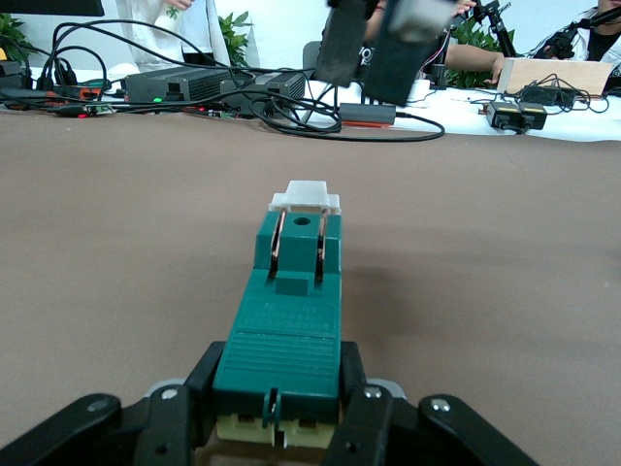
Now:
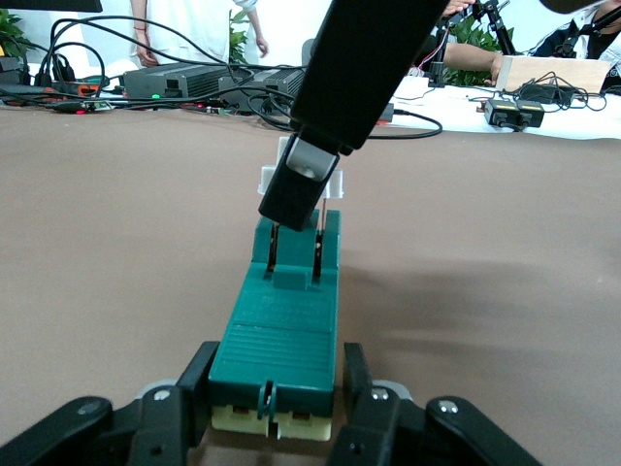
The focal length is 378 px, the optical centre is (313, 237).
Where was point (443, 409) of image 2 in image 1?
on the gripper
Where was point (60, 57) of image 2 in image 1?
[62, 61]
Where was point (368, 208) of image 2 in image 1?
[371, 211]
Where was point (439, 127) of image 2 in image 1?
[441, 130]
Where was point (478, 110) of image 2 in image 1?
[480, 112]
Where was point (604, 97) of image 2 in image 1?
[606, 99]
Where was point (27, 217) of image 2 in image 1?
[29, 222]
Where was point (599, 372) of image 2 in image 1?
[608, 379]
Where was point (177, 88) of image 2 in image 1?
[178, 92]
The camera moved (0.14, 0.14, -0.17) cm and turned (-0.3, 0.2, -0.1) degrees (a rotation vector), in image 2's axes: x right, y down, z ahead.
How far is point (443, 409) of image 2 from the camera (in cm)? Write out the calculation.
In image 1: it moves with the camera, so can't triangulate
Depth ≈ 10.6 cm
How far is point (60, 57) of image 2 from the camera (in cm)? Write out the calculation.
In image 1: (62, 61)
Lens distortion: small
Corrected for the turn = (62, 61) rotated by (0.3, -0.2, 0.1) degrees = (60, 58)
Shift in y = 58 - 57 = 1 px, too small to triangulate
Depth ≈ 70.7 cm
